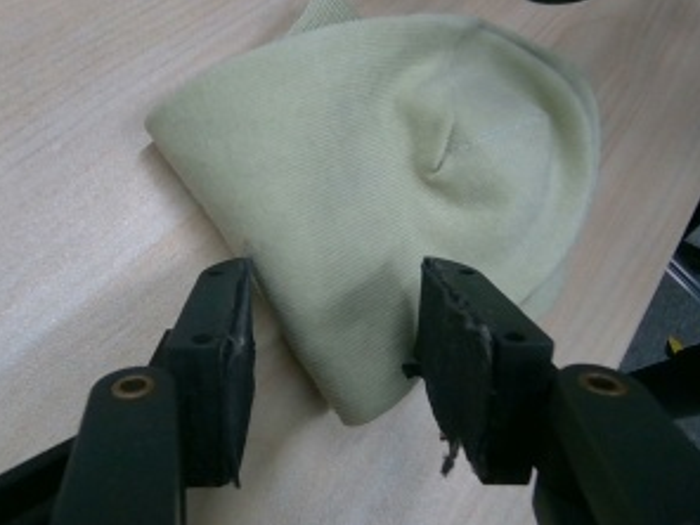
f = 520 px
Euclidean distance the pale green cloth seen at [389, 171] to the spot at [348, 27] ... 3 centimeters.
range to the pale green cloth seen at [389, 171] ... 11 centimeters.
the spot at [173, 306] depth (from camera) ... 11 centimeters.
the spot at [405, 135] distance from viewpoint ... 12 centimeters.
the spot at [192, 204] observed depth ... 12 centimeters.
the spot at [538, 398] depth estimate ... 7 centimeters.
